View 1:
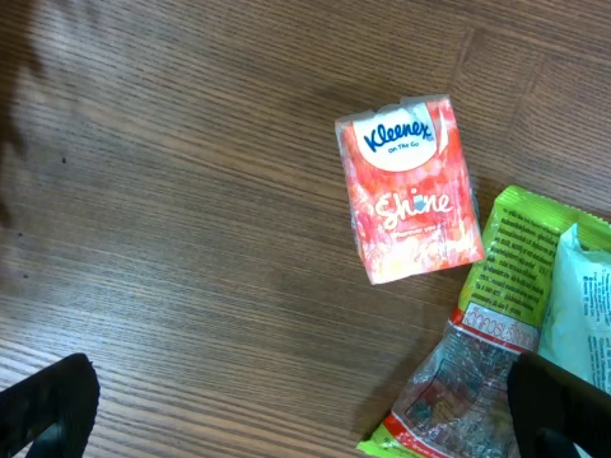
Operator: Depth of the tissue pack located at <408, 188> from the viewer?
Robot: 17.6 cm.
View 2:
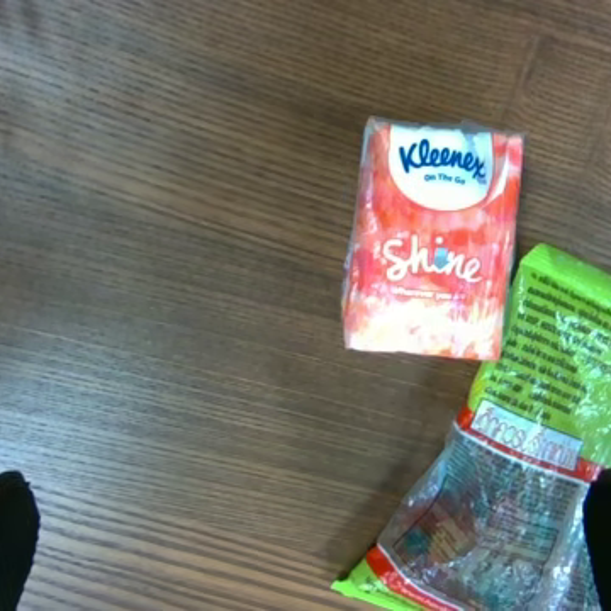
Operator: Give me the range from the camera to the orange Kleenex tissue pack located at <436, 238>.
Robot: 17.4 cm.
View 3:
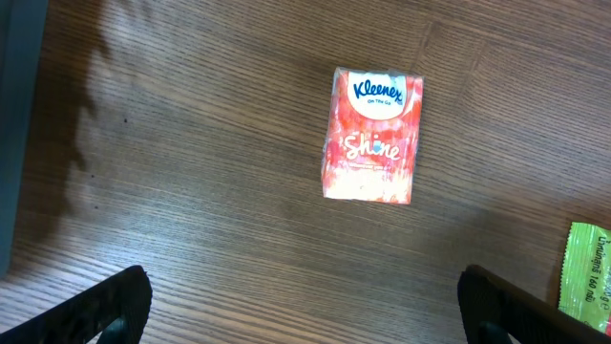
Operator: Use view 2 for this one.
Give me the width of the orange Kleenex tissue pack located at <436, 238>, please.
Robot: 5.1 cm.
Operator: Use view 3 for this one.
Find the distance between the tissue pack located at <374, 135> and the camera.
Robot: 17.4 cm.
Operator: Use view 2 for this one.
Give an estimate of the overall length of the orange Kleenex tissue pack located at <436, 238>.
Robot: 7.2 cm.
